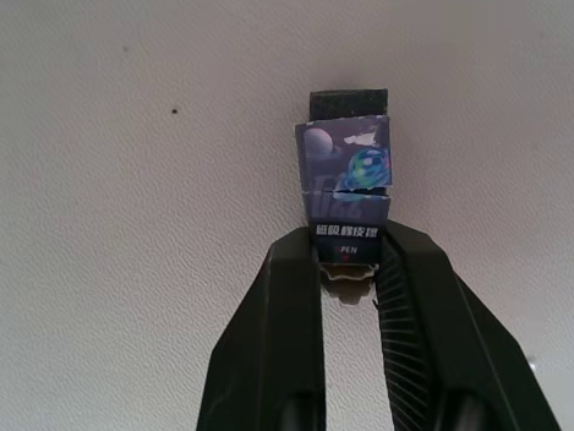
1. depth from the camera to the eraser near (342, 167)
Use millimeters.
Around 86 millimeters.
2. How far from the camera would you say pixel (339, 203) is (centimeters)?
Around 8.8 centimeters.
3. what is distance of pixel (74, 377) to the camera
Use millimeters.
Around 114 millimeters.
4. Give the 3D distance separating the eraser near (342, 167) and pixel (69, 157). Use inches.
Around 2.3 inches.
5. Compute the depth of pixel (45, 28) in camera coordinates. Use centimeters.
Around 9.9 centimeters.
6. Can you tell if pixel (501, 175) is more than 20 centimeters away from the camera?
Nope.
